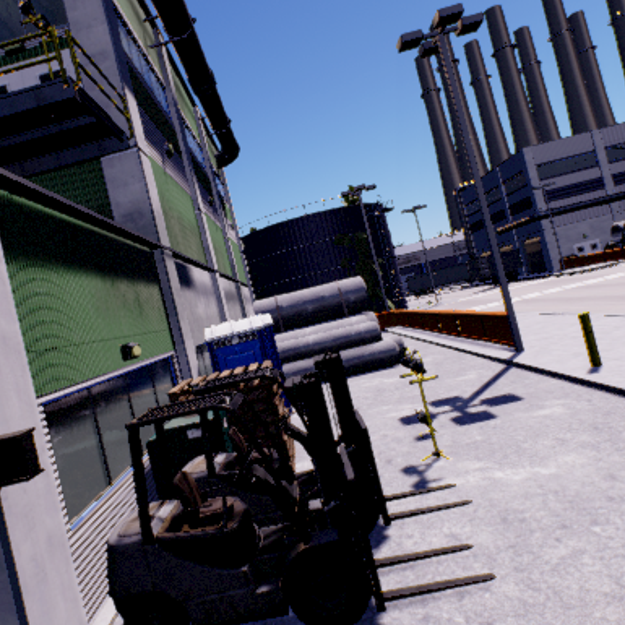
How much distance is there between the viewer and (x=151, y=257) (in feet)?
38.6

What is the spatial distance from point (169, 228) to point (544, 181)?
60749 mm

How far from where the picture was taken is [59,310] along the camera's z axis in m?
6.45

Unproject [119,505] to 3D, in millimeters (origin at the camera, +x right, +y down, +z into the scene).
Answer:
(-2682, 2658, 6953)

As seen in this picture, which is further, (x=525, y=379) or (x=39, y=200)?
(x=525, y=379)

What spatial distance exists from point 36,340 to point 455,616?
5.08m

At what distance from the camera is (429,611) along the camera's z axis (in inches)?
191

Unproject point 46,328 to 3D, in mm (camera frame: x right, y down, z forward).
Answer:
(-3248, 195, 6000)

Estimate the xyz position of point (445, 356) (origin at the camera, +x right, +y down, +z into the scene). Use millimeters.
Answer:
(4644, 1544, 19248)

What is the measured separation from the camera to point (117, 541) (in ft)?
15.8

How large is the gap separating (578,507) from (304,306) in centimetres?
1957

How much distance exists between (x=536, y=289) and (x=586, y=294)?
43.0 feet

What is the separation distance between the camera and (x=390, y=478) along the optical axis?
8.33 m

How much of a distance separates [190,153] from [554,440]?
754 inches

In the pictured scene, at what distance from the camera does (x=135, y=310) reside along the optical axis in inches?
379

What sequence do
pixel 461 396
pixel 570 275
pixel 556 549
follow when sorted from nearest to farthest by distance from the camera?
pixel 556 549
pixel 461 396
pixel 570 275

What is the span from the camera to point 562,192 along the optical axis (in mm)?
64881

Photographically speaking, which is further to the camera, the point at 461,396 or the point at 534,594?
the point at 461,396

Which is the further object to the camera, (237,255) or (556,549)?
(237,255)

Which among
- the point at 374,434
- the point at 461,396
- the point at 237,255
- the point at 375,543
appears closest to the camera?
the point at 375,543

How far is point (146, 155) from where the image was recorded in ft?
41.9

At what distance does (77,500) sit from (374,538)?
3.63 m

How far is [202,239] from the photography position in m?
20.0
